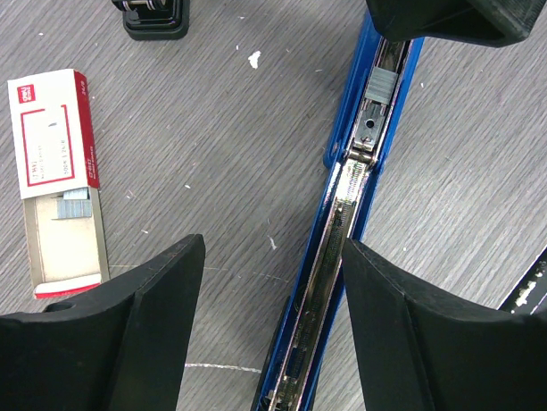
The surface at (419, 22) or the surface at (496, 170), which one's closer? Pretty sure it's the surface at (419, 22).
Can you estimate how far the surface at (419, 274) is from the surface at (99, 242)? Approximately 176 mm.
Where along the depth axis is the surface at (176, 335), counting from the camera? Depth: 112 mm.
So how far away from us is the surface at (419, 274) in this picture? Roughly 187 mm from the viewpoint.
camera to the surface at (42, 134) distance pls Approximately 192 mm.
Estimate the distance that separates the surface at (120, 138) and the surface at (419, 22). Approximately 164 mm.
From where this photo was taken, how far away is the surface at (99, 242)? Estimated at 194 mm.
